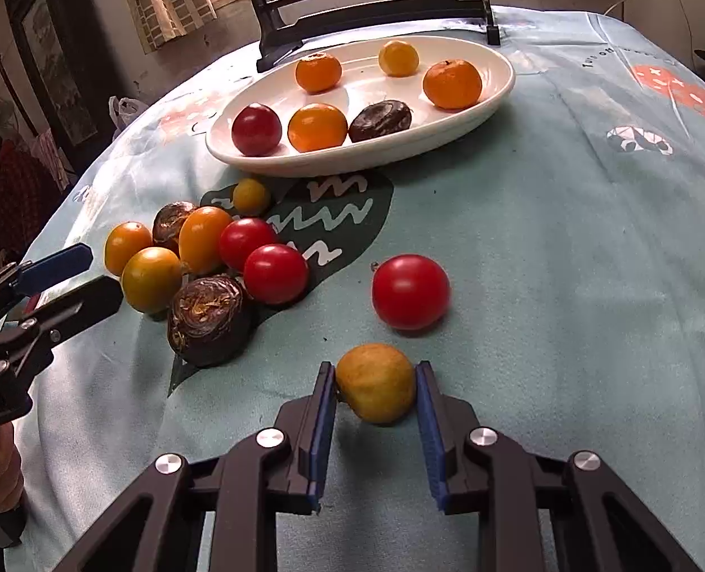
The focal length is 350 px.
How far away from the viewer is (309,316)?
16.0 centimetres

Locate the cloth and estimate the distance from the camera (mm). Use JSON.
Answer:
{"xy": [607, 311], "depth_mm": 117}

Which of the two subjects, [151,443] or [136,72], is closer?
[151,443]

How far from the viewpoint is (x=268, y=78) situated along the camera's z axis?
317 mm

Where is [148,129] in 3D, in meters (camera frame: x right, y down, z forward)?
(-0.303, -0.227, 0.405)

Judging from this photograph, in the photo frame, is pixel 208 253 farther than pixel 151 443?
Yes

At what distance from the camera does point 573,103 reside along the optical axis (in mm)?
199

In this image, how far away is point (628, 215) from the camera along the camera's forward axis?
0.462ft

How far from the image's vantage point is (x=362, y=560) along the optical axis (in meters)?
0.090

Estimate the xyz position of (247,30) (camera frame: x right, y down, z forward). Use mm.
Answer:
(-408, -939, 979)

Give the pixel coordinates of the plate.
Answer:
(495, 86)

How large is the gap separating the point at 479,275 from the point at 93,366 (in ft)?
0.789

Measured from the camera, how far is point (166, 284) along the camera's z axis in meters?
0.176

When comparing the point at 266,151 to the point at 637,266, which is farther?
the point at 266,151

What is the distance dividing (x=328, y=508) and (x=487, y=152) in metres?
0.210

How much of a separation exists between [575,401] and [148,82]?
1811 mm

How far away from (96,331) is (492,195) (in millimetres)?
276

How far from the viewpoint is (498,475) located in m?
0.061

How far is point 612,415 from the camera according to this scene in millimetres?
93

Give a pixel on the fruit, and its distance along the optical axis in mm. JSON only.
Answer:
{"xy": [376, 381], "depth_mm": 107}
